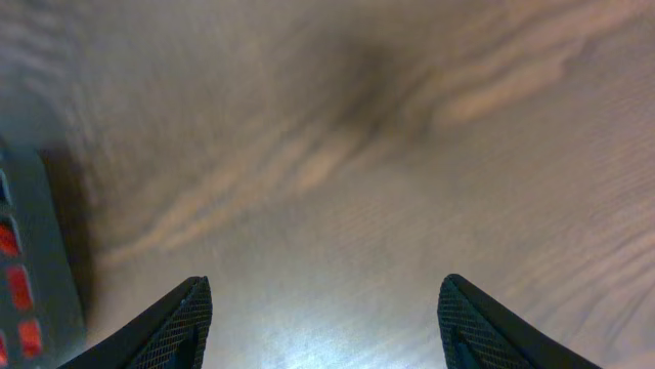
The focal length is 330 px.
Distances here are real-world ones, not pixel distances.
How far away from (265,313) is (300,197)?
0.09m

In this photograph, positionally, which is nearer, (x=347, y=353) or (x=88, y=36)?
(x=347, y=353)

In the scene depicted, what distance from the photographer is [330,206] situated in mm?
242

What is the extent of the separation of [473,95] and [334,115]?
101 millimetres

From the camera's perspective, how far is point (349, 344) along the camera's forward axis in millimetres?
227

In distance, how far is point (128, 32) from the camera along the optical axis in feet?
0.94

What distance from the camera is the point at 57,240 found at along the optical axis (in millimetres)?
258

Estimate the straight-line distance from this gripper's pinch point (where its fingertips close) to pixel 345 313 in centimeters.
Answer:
14.7

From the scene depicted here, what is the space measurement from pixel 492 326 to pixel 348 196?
176mm

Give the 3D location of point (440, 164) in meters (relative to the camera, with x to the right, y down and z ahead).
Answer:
(0.082, -0.013, 0.235)

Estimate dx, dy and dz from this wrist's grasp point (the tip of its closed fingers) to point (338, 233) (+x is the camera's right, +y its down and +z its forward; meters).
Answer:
(0.010, 0.001, 0.144)

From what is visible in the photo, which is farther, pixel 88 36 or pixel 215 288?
pixel 88 36

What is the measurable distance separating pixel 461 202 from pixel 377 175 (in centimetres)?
6.1

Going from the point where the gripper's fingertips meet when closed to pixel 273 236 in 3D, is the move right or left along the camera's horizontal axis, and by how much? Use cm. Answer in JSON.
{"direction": "left", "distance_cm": 3.7}

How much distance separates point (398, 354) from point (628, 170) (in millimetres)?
196

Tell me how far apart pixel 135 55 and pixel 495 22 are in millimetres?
290

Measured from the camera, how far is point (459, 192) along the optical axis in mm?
231

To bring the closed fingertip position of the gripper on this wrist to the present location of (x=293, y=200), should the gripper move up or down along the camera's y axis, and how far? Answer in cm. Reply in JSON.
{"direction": "up", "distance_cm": 2.2}

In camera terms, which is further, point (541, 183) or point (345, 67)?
point (345, 67)

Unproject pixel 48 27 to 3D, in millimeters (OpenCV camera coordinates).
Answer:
(-250, -141, 298)

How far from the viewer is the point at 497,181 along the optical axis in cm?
22.8

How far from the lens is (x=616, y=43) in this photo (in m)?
0.23

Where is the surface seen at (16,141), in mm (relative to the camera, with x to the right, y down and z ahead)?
(-267, -36, 286)

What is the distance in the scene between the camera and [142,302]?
0.25m

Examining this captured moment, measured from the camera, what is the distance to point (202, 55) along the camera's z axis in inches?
10.72
